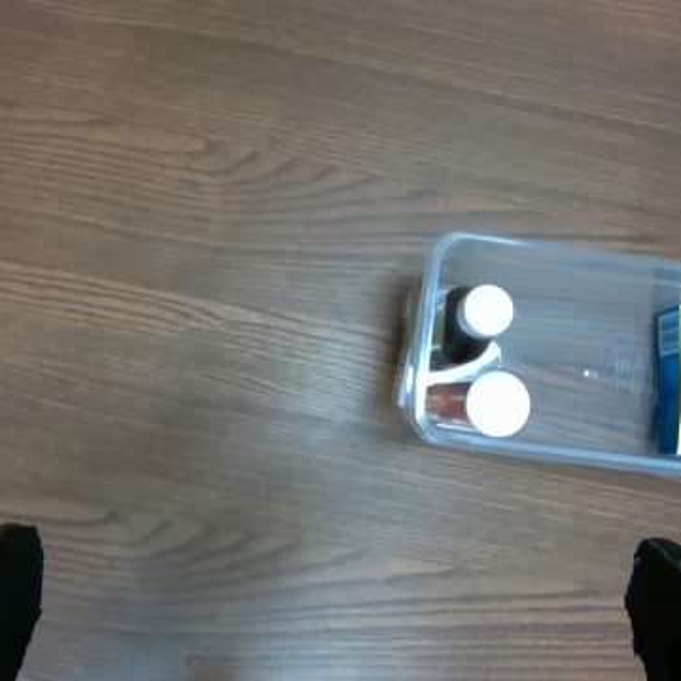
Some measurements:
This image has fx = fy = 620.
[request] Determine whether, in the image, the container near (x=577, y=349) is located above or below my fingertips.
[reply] above
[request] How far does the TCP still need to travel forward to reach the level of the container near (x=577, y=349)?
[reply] 14.3 inches
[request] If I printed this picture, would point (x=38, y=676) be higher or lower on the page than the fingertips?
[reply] lower
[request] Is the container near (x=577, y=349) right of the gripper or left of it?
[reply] right
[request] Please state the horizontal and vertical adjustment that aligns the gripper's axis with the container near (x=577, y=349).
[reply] 7.6 inches right, 5.7 inches down
